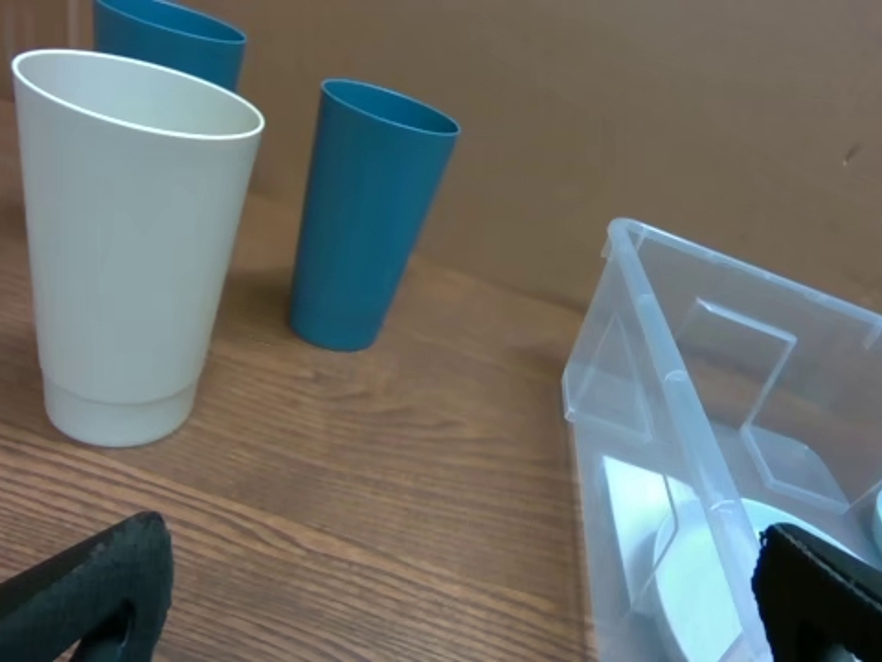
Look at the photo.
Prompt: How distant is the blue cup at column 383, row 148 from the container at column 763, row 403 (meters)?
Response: It comes to 0.385 m.

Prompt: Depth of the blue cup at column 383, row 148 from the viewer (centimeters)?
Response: It's 34.0 cm away.

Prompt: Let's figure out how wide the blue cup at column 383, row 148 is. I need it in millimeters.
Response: 73 mm or so.

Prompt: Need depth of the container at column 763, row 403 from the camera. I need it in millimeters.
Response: Somewhere near 512 mm.

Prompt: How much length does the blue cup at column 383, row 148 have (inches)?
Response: 7.1 in, roughly.

